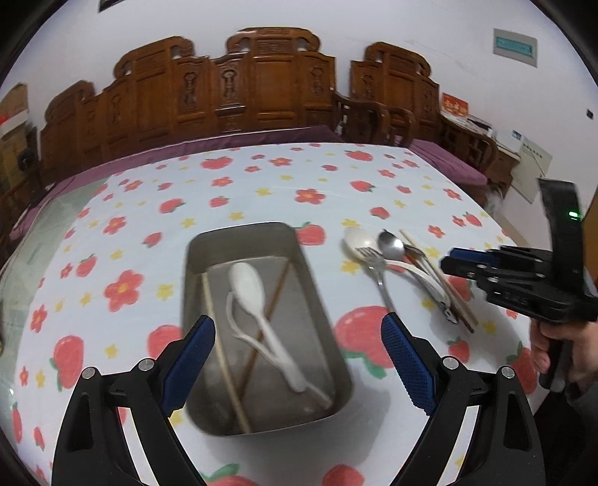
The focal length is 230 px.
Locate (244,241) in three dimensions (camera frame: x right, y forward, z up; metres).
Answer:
(-0.065, 0.269, 0.016)

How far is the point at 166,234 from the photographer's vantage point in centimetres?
32.4

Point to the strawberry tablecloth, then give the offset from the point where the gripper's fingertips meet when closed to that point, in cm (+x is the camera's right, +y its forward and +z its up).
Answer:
(262, 180), offset (-7.4, 31.9, 18.7)

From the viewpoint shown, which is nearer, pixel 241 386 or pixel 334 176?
pixel 241 386

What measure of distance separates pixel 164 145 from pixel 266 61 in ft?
2.40

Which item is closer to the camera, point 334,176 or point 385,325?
point 385,325

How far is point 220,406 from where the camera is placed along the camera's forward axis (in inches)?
6.45

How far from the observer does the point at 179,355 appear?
0.08m

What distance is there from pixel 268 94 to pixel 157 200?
98.7cm

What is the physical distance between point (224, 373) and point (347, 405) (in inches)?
4.58

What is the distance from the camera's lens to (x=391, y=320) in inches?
4.15

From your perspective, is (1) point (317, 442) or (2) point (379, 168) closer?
(1) point (317, 442)

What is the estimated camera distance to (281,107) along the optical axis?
1069mm

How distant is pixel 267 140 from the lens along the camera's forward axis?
97.6 centimetres

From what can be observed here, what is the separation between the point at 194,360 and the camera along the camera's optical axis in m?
0.09

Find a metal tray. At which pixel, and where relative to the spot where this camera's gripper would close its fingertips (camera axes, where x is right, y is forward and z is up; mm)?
(315, 301), offset (16, 82, -9)

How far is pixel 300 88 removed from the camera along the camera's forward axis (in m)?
1.03

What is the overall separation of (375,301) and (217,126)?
120.7cm

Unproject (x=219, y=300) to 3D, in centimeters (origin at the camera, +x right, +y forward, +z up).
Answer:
(-8.9, 24.5, -5.2)
